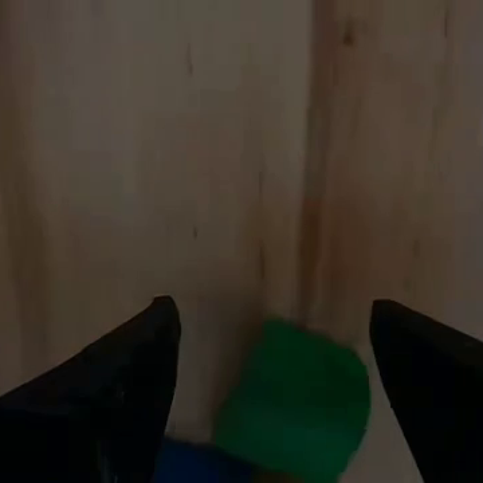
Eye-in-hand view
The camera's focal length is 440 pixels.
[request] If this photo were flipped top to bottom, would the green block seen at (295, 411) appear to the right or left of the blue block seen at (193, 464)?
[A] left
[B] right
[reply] B
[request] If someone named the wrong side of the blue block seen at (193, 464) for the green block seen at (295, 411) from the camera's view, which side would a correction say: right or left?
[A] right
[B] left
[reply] A
